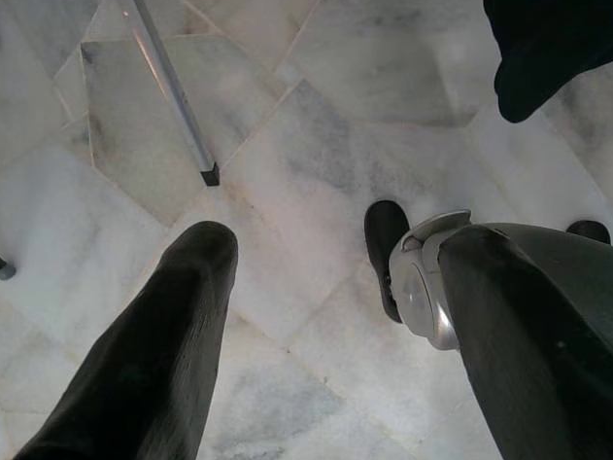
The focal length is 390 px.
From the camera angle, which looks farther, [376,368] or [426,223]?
[376,368]

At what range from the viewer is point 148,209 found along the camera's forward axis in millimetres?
580

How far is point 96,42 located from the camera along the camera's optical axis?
56.8 centimetres

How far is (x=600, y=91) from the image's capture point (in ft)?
1.75

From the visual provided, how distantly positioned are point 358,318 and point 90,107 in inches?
19.77

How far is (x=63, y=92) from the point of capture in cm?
57.8

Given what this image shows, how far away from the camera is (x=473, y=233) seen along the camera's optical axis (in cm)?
9.5

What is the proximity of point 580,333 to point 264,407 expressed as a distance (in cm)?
59.0

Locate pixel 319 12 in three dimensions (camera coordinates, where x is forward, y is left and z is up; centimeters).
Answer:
(55.3, -1.8, 30.9)

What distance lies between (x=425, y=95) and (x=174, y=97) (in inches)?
13.37

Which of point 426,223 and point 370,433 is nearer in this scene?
point 426,223

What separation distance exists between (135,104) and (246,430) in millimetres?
511

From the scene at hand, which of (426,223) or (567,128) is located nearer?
(426,223)

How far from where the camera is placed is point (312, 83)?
561mm

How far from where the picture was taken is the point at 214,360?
0.279 ft

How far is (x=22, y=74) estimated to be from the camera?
582 millimetres

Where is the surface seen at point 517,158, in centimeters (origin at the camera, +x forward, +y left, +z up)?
(54.8, -29.8, 10.2)

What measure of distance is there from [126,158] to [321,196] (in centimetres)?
29.3

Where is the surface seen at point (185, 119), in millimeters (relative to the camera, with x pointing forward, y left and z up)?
(491, 152, 139)

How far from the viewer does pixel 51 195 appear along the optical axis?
23.27 inches

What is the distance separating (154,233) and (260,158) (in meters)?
0.19
